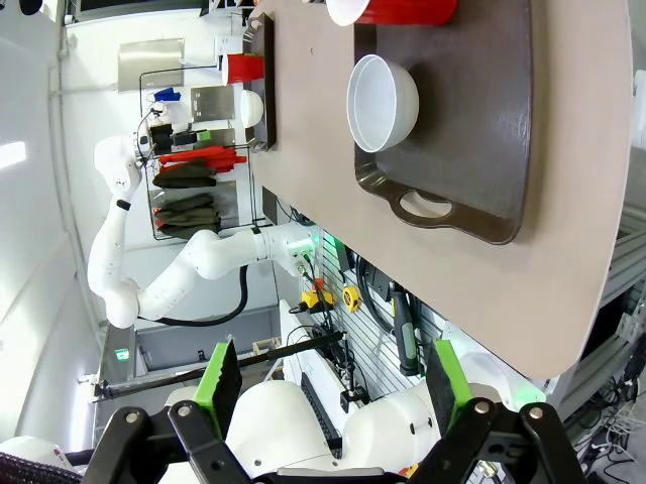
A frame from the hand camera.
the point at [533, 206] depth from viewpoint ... 28 cm.
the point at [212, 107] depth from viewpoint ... 396 cm.
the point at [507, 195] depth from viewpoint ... 30 cm.
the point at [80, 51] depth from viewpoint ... 320 cm.
